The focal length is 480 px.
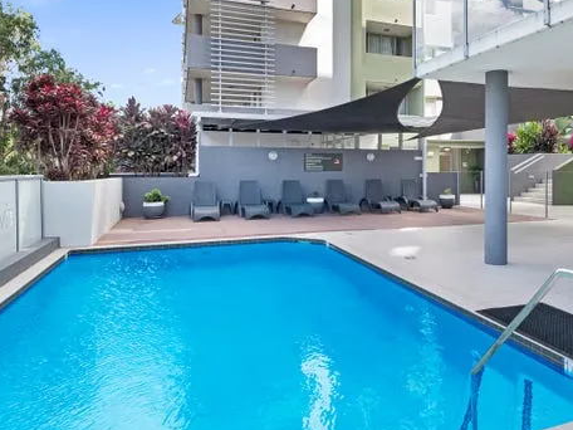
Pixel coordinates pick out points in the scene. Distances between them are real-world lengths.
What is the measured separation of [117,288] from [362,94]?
1319 centimetres

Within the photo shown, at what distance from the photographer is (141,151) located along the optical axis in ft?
73.5

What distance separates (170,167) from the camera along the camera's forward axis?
22685 millimetres

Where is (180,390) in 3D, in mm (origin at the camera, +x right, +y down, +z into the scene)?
(-933, 1601, 4840)

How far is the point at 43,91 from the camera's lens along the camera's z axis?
11.3 m

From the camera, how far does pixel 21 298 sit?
7.94m

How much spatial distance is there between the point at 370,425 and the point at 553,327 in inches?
92.3

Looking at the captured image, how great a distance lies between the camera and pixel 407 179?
58.9 feet

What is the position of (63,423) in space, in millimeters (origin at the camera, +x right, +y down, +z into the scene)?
(-1741, 1646, 4383)

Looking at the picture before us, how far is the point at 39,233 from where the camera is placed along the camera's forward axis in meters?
10.8

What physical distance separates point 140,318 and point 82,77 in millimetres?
22962

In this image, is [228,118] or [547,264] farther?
[228,118]

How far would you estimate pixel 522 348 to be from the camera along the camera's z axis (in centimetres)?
459

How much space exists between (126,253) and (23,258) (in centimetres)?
231

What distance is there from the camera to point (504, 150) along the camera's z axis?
747cm

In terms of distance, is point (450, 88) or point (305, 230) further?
point (305, 230)

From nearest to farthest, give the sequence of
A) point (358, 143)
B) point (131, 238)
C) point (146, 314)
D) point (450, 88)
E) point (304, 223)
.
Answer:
1. point (146, 314)
2. point (450, 88)
3. point (131, 238)
4. point (304, 223)
5. point (358, 143)

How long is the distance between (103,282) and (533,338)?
7.15 metres

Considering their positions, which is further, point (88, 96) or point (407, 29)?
point (407, 29)

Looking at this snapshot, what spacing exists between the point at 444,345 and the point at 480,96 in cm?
631

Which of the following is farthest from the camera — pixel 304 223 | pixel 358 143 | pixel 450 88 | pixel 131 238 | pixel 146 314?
pixel 358 143

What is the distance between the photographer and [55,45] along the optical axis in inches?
840

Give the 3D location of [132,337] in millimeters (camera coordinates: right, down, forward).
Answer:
(-1785, 1437, 6309)
